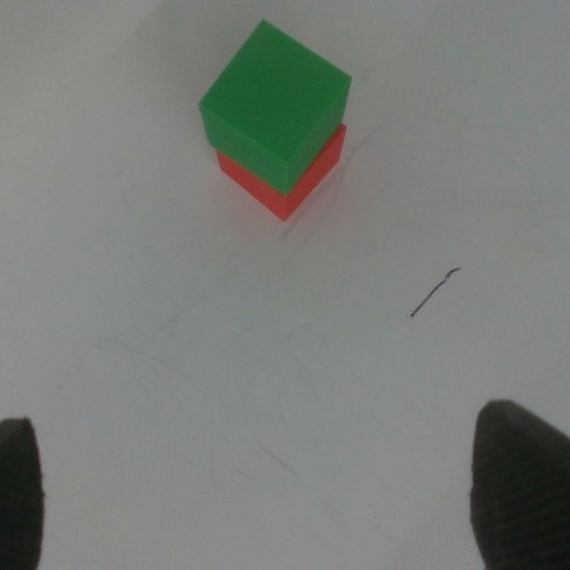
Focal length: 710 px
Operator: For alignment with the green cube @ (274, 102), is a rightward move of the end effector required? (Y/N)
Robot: Y
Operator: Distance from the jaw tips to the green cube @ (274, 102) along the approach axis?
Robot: 21.8 centimetres
